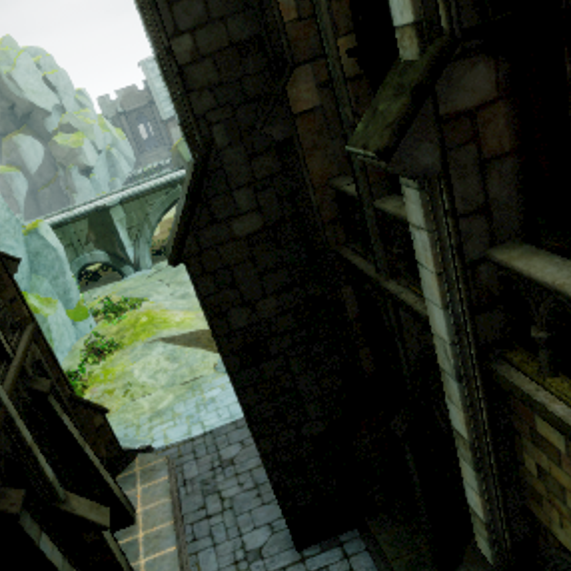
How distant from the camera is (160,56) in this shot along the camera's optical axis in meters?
11.2

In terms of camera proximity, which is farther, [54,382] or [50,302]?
[50,302]

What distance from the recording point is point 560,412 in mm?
5867

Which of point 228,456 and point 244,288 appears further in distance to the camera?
point 228,456

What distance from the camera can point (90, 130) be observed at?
68564mm

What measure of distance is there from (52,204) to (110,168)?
23.7ft

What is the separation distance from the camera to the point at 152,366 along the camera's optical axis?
26.3 m

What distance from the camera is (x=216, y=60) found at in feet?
37.0

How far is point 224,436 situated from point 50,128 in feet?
189

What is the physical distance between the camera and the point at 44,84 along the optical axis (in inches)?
2723

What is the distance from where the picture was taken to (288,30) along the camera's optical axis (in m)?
11.3

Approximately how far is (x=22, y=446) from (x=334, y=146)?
8.63m

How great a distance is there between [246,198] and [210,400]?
41.3 ft

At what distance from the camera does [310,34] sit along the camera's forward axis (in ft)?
37.3

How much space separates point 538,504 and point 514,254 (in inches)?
125

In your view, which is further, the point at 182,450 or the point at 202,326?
the point at 202,326

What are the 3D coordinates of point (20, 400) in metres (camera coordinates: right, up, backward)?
(-6.02, -2.65, -14.14)

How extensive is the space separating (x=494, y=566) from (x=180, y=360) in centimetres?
1962

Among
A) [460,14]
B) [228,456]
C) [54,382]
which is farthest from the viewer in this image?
[228,456]

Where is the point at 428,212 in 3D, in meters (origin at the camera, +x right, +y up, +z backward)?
(1.42, 0.67, -6.62)

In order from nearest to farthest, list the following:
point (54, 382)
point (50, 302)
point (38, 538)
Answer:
point (38, 538) → point (54, 382) → point (50, 302)

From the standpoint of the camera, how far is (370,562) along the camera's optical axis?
1348 cm

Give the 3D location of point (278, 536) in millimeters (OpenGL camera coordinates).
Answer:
(-180, -6275, -15127)
